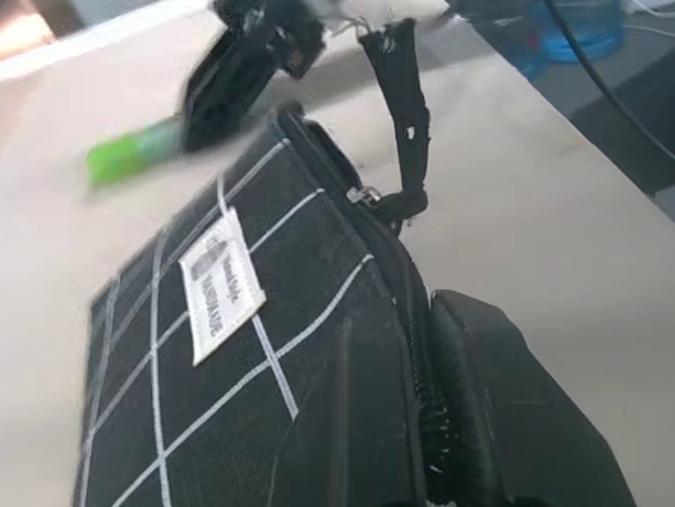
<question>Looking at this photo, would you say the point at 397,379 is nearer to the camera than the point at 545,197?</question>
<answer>Yes.</answer>
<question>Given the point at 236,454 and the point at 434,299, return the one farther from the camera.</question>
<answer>point at 236,454</answer>
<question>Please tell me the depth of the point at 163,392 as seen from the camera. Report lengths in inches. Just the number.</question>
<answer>6.4</answer>
